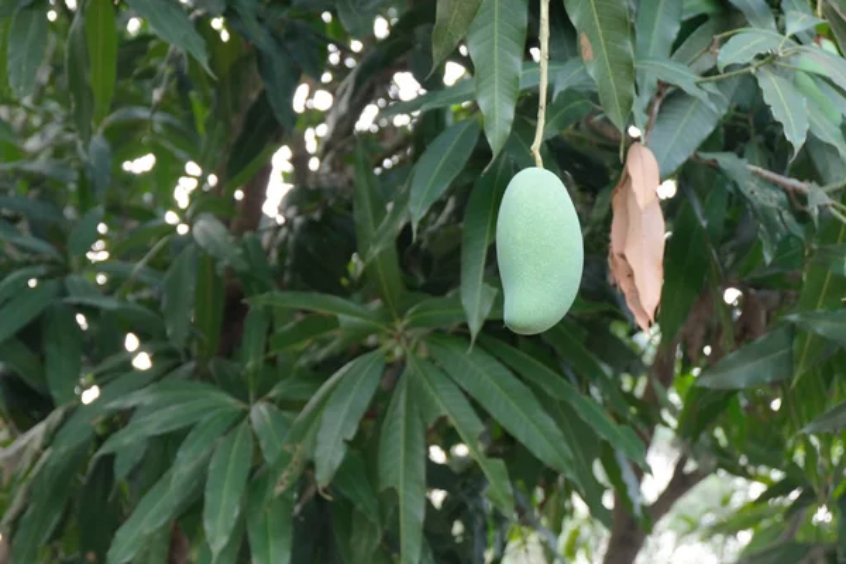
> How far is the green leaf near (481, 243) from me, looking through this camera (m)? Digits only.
1.55
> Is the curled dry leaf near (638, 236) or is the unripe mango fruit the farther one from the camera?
curled dry leaf
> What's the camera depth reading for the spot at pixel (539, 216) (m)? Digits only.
1.07
